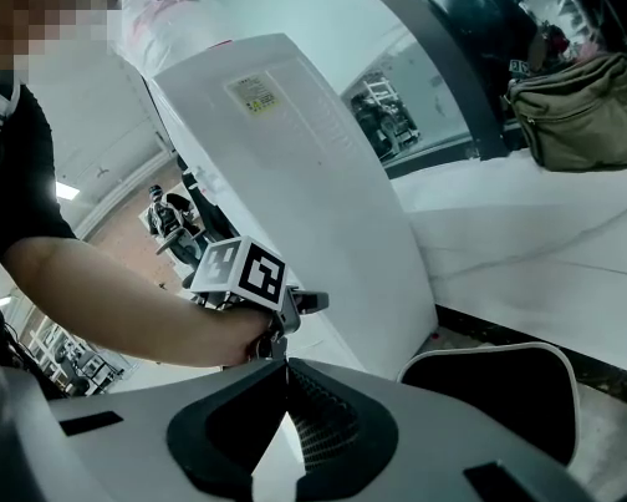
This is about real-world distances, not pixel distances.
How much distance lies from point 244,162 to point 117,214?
4325 millimetres

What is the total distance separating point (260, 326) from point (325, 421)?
0.456 ft

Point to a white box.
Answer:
(302, 186)

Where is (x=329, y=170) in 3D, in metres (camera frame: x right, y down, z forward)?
(0.028, -0.137, 0.309)

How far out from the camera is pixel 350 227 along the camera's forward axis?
13.11 inches

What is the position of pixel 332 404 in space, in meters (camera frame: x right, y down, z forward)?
(0.010, 0.064, 0.065)

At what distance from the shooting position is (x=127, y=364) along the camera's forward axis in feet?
5.271

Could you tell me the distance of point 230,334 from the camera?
0.165m

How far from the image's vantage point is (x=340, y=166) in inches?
12.54

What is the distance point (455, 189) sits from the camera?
35.9 cm

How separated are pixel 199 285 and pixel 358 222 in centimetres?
27.7

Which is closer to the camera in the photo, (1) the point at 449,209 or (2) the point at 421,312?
(1) the point at 449,209

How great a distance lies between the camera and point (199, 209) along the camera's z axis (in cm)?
107.9

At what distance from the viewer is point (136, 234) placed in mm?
2646

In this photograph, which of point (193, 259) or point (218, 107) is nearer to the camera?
point (218, 107)

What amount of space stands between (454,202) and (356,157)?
0.209m

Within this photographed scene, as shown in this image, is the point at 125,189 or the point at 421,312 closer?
the point at 421,312

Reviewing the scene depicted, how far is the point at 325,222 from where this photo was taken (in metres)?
0.310
